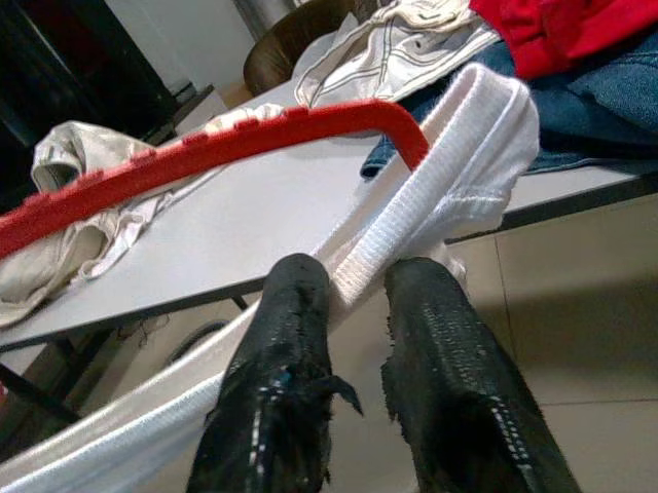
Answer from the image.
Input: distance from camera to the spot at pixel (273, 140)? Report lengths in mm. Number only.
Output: 77
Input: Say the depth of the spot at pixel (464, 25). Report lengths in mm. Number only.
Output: 378
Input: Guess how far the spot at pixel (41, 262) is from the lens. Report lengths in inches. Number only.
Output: 23.2
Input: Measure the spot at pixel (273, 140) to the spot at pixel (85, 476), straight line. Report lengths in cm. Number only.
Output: 11.3
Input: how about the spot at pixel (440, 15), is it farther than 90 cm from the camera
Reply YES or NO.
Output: NO.
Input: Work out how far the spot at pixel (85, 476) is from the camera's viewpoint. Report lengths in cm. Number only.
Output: 11.9
